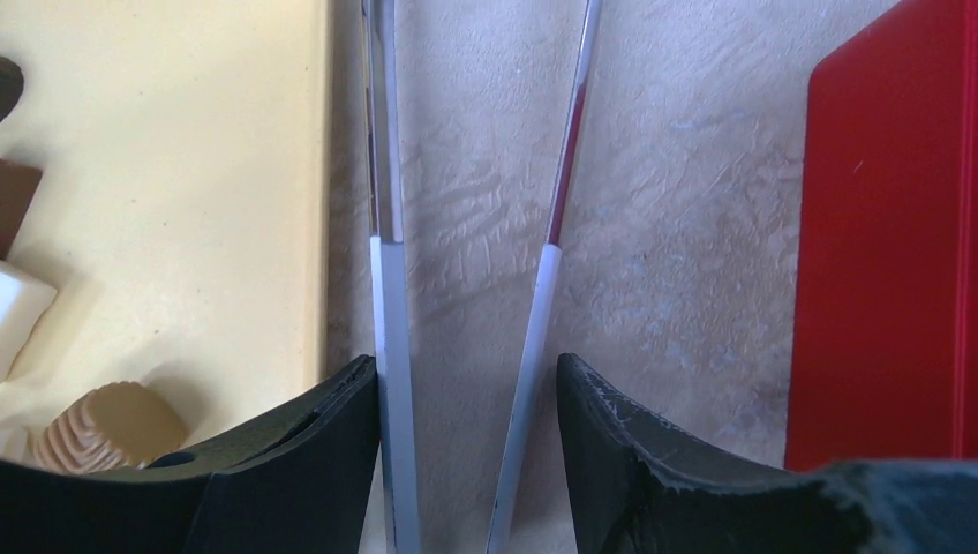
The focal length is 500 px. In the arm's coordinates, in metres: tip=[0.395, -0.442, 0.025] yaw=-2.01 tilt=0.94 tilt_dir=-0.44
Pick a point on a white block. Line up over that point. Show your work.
White block: at (25, 293)
Spot straight below the gripper: (471, 364)
Gap right in the picture: about -0.124 m
Gap up in the picture: about 0.019 m
Picture right, in the arm's axes = (cos(yaw), sin(yaw)) = (cos(-2.01), sin(-2.01)) = (-0.425, -0.905)
Picture up, in the arm's axes = (-sin(yaw), cos(yaw)) = (0.905, -0.425)
Move = gap right * picture right + gap up * picture up = -0.124 * (-0.425, -0.905) + 0.019 * (0.905, -0.425) = (0.070, 0.104) m
Target = tip + move = (0.395, -0.442) + (0.070, 0.104) = (0.465, -0.338) m
Distance to move = sqrt(0.070^2 + 0.104^2) = 0.125 m
Lined up already (within 0.02 m)? 0.125 >= 0.02, so no
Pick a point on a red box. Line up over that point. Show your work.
Red box: at (885, 364)
Spot straight below the gripper: (471, 364)
Gap right in the picture: about 0.102 m
Gap up in the picture: about 0.002 m
Picture right, in the arm's axes = (cos(yaw), sin(yaw)) = (cos(-2.01), sin(-2.01)) = (-0.425, -0.905)
Picture up, in the arm's axes = (-sin(yaw), cos(yaw)) = (0.905, -0.425)
Move = gap right * picture right + gap up * picture up = 0.102 * (-0.425, -0.905) + 0.002 * (0.905, -0.425) = (-0.042, -0.093) m
Target = tip + move = (0.395, -0.442) + (-0.042, -0.093) = (0.353, -0.535) m
Distance to move = sqrt((-0.042)^2 + (-0.093)^2) = 0.102 m
Lined up already (within 0.02 m)? 0.102 >= 0.02, so no
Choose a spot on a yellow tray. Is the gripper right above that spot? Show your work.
Yellow tray: at (167, 120)
Spot straight below the gripper: (471, 364)
Gap right in the picture: about -0.096 m
Gap up in the picture: about 0.074 m
Picture right, in the arm's axes = (cos(yaw), sin(yaw)) = (cos(-2.01), sin(-2.01)) = (-0.425, -0.905)
Picture up, in the arm's axes = (-sin(yaw), cos(yaw)) = (0.905, -0.425)
Move = gap right * picture right + gap up * picture up = -0.096 * (-0.425, -0.905) + 0.074 * (0.905, -0.425) = (0.108, 0.055) m
Target = tip + move = (0.395, -0.442) + (0.108, 0.055) = (0.503, -0.387) m
Distance to move = sqrt(0.108^2 + 0.055^2) = 0.121 m
Lined up (within 0.02 m)? 0.121 >= 0.02, so no
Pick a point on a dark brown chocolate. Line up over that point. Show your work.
Dark brown chocolate: at (29, 176)
Spot straight below the gripper: (471, 364)
Gap right in the picture: about -0.134 m
Gap up in the picture: about 0.055 m
Picture right, in the arm's axes = (cos(yaw), sin(yaw)) = (cos(-2.01), sin(-2.01)) = (-0.425, -0.905)
Picture up, in the arm's axes = (-sin(yaw), cos(yaw)) = (0.905, -0.425)
Move = gap right * picture right + gap up * picture up = -0.134 * (-0.425, -0.905) + 0.055 * (0.905, -0.425) = (0.107, 0.098) m
Target = tip + move = (0.395, -0.442) + (0.107, 0.098) = (0.502, -0.344) m
Distance to move = sqrt(0.107^2 + 0.098^2) = 0.145 m
Lined up already (within 0.02 m)? 0.145 >= 0.02, so no
